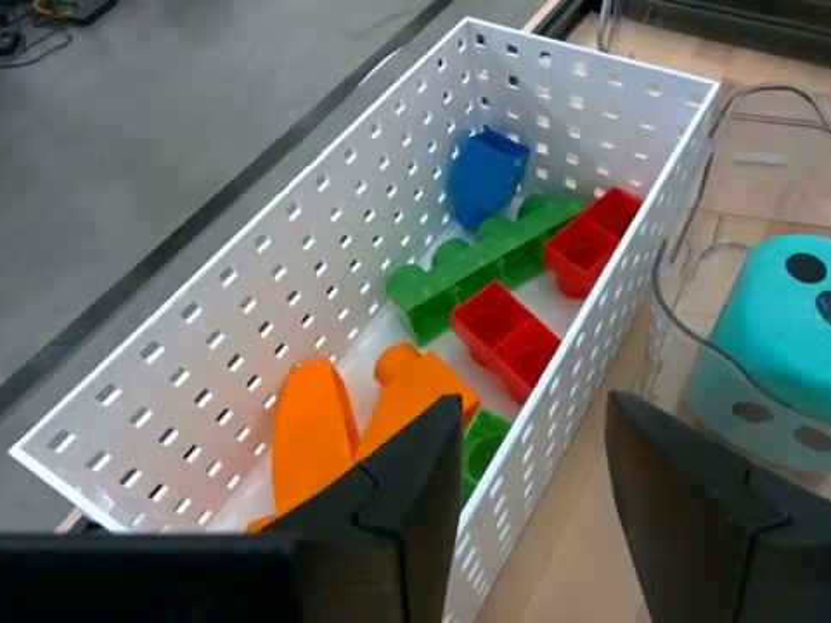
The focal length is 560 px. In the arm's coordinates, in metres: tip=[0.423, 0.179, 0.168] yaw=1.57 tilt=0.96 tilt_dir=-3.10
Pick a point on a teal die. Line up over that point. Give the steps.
Teal die: pixel (821, 346)
Going straight down, the gripper lands at: (538, 581)
Offset right in the image ~ 0.117 m
Offset up in the image ~ 0.070 m
Image right, in the arm's axes = (cos(yaw), sin(yaw)) = (cos(1.57), sin(1.57)) = (0.001, 1.000)
Image up, in the arm's axes = (-sin(yaw), cos(yaw)) = (-1.000, 0.001)
Move = offset right * image right + offset up * image up = 0.117 * (0.001, 1.000) + 0.070 * (-1.000, 0.001) = (-0.070, 0.117) m
Target = tip + move = (0.423, 0.179) + (-0.070, 0.117) = (0.353, 0.296) m
Distance to move = sqrt((-0.070)**2 + 0.117**2) = 0.136 m
Lined up to begin with (within 0.02 m)? 0.136 >= 0.02, so no
